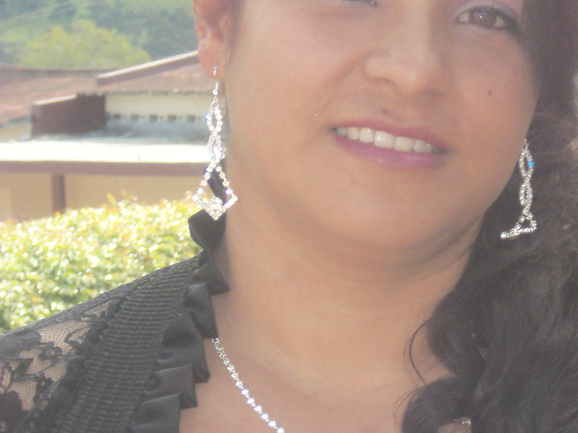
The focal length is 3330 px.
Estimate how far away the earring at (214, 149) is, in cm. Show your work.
Opposite edges: (215, 80), (234, 203)
Physical size ≈ 5.6 cm
Size in the image = √((234 − 215)² + (203 − 80)²) = 124 px
Distance from the camera = focal length × physical size / size in the image = 3330 × 5.6 / 124 = 150.4 cm
